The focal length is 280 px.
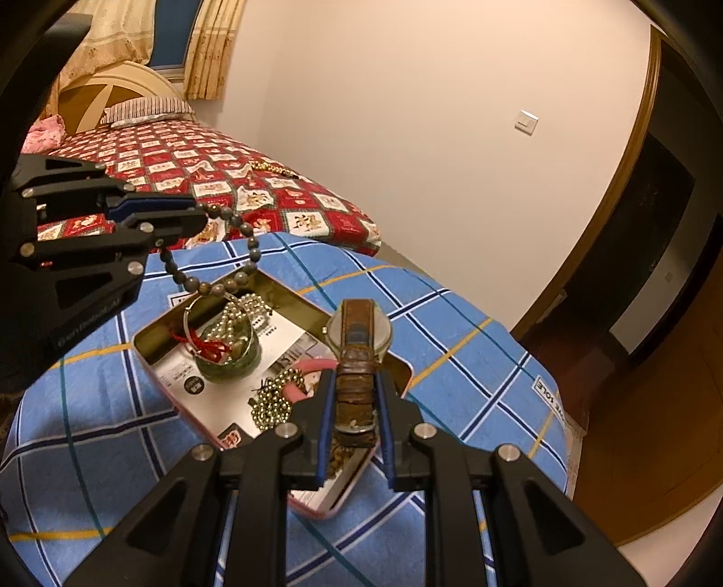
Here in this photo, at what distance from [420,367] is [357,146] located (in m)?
1.50

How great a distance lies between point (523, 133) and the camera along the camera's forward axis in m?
0.84

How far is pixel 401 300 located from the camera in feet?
1.17

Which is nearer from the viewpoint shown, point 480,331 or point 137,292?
point 137,292

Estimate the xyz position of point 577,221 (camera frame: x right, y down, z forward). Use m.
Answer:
(0.933, -0.361, 0.826)

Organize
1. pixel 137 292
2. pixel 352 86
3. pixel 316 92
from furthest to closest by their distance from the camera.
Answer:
pixel 316 92 > pixel 352 86 > pixel 137 292

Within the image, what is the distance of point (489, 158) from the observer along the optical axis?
0.99 m

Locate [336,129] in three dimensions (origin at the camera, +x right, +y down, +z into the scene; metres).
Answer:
(-0.104, -1.095, 1.448)

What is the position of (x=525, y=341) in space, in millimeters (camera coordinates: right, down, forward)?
(1105, 215, 1518)

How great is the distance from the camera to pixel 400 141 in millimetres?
1231

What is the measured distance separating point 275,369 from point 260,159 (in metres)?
0.73

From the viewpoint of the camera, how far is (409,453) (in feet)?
0.23

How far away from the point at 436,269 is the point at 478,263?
241 millimetres

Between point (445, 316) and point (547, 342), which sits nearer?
point (445, 316)

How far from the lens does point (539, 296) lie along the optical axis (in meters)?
1.07

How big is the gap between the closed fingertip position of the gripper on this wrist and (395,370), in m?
0.12

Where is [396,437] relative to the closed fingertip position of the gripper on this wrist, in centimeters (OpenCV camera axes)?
(1.2, 0.3, -5.3)

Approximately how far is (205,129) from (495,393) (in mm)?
1544

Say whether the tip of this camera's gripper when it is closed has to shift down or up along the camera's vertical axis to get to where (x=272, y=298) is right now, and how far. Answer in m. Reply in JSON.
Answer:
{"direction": "up", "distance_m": 0.046}

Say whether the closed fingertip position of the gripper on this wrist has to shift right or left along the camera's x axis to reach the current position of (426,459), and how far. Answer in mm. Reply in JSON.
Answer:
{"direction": "right", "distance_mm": 20}

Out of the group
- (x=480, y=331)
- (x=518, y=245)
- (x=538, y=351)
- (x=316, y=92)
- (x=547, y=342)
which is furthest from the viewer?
(x=547, y=342)

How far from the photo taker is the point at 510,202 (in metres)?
1.01

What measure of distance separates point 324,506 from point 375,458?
0.201ft

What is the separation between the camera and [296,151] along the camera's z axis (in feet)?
5.69

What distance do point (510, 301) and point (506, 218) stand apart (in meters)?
0.40

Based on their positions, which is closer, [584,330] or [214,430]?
[214,430]

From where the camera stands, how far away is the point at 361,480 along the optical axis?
18.9cm
